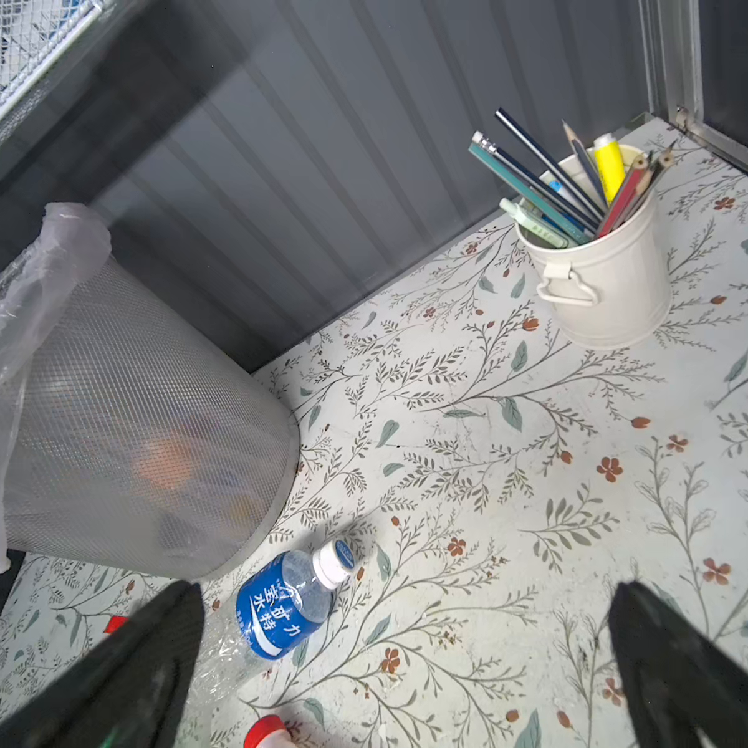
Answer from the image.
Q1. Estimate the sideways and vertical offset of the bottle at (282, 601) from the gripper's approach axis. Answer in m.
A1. It's 0.094 metres left and 0.208 metres down in the gripper's frame.

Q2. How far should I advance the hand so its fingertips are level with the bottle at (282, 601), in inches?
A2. Approximately 5.9 inches.

